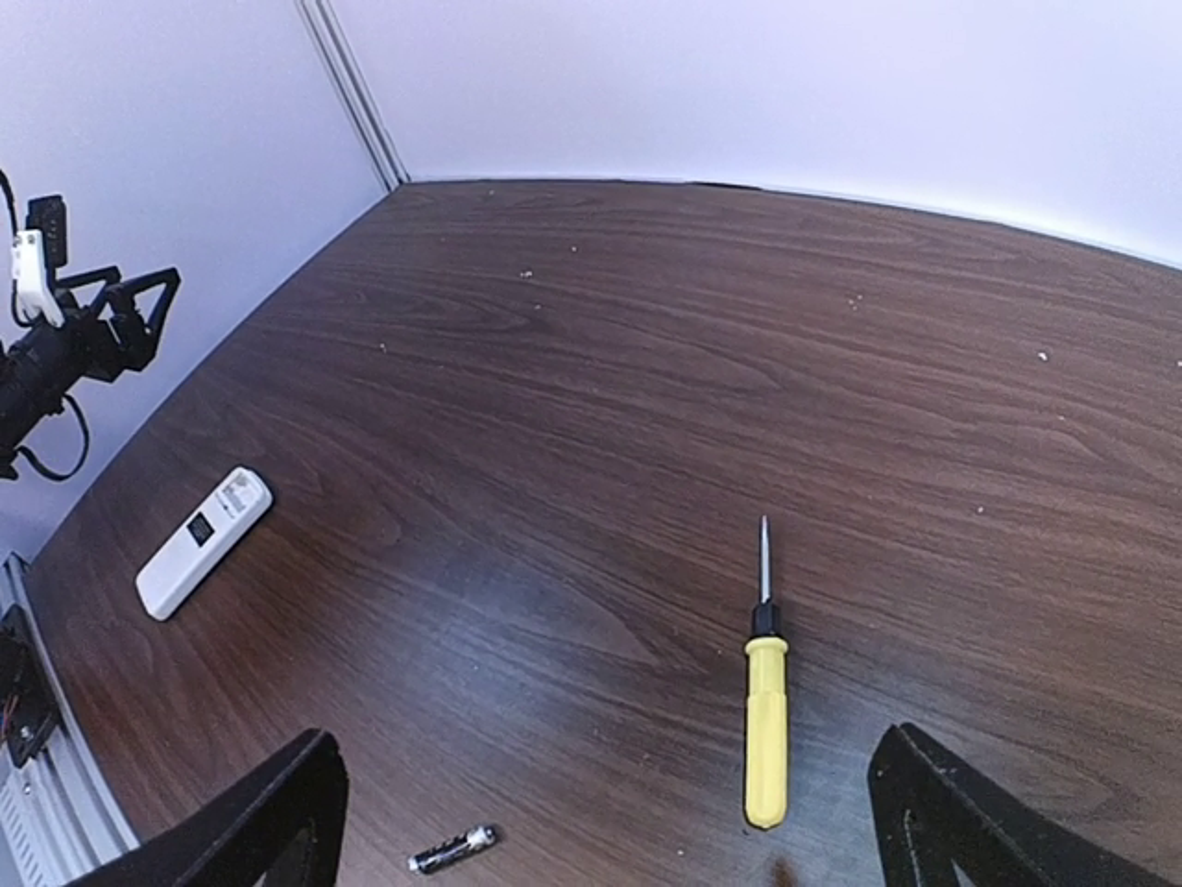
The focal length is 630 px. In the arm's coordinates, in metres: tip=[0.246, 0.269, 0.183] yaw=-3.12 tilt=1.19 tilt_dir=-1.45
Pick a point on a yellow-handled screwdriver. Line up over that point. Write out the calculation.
Yellow-handled screwdriver: pixel (765, 802)
Going straight down, the gripper lands at: (723, 857)
Error right in the image ≈ 0.020 m
Error up in the image ≈ 0.019 m
Image right, in the arm's axes = (cos(yaw), sin(yaw)) = (cos(-3.12), sin(-3.12)) = (-1.000, -0.022)
Image up, in the arm's axes = (-sin(yaw), cos(yaw)) = (0.022, -1.000)
Move = error right · image right + error up · image up = 0.020 · (-1.000, -0.022) + 0.019 · (0.022, -1.000) = (-0.020, -0.019) m
Target = tip + move = (0.246, 0.269) + (-0.020, -0.019) = (0.226, 0.250) m
Length of the move = √((-0.020)² + (-0.019)²) = 0.028 m
Already lined up (within 0.02 m)? 0.028 ≥ 0.02, so no
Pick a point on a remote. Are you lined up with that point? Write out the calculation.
Remote: pixel (241, 499)
Going straight down, the gripper lands at: (723, 857)
Error right in the image ≈ -0.317 m
Error up in the image ≈ 0.230 m
Image right, in the arm's axes = (cos(yaw), sin(yaw)) = (cos(-3.12), sin(-3.12)) = (-1.000, -0.022)
Image up, in the arm's axes = (-sin(yaw), cos(yaw)) = (0.022, -1.000)
Move = error right · image right + error up · image up = -0.317 · (-1.000, -0.022) + 0.230 · (0.022, -1.000) = (0.322, -0.223) m
Target = tip + move = (0.246, 0.269) + (0.322, -0.223) = (0.568, 0.046) m
Length of the move = √(0.322² + (-0.223)²) = 0.392 m
Lined up (within 0.02 m)? 0.392 ≥ 0.02, so no
